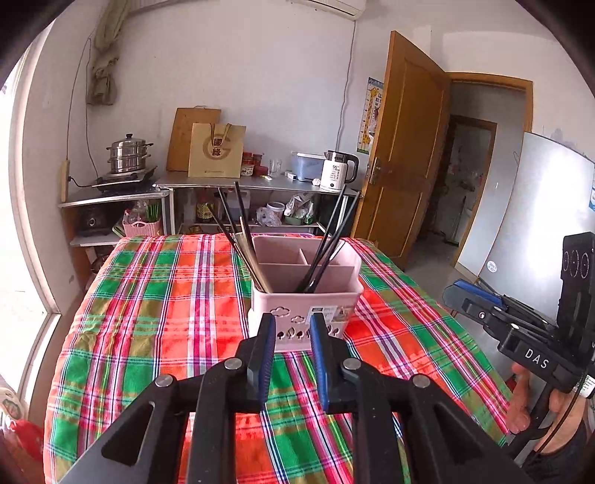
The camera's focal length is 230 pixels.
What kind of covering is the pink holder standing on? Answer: It is standing on a colorful plaid tablecloth.
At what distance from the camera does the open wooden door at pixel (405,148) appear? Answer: 4.3 ft.
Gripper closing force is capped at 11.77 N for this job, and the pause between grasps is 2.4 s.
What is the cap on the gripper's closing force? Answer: 11.77 N
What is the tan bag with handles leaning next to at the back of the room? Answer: It is next to a wooden cutting board.
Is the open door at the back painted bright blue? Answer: No, the open door is brown.
